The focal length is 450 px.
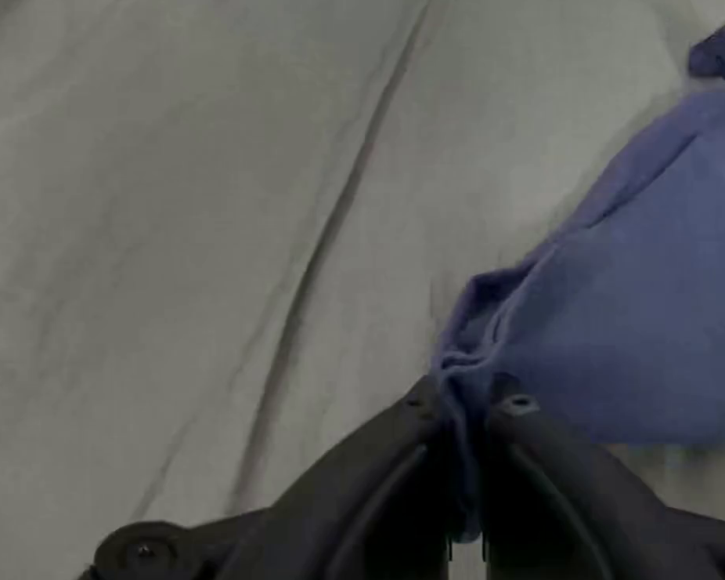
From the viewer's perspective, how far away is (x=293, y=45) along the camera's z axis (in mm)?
268

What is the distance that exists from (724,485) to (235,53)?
14.95 inches

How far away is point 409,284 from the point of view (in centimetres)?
20.4

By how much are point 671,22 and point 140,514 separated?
638 mm

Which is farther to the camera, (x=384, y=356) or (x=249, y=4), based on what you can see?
(x=249, y=4)

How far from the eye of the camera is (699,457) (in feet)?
0.546

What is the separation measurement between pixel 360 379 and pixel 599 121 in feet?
0.791

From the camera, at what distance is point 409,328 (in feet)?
0.638

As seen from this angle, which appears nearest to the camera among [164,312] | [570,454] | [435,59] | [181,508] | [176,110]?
[570,454]

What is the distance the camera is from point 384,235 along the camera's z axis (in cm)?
21.3

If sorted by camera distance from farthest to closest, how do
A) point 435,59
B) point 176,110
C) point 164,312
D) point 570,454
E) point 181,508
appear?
point 435,59 > point 176,110 > point 164,312 > point 181,508 > point 570,454

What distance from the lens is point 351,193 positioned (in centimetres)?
22.1

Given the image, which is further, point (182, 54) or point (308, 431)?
point (182, 54)

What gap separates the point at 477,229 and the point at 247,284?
115 mm

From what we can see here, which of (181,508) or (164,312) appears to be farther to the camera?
(164,312)

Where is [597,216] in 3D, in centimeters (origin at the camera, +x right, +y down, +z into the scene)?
(13.0, -3.8, 22.0)

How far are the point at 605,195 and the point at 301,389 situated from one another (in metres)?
0.194

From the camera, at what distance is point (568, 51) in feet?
0.986

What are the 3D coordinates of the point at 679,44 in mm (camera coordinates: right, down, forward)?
(341, -261, 345)

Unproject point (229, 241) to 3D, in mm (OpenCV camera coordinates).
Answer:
(-63, -21, 206)

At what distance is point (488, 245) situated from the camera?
21.5 centimetres

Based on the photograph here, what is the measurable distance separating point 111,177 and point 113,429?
127mm

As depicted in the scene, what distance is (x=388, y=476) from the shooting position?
7.6 centimetres
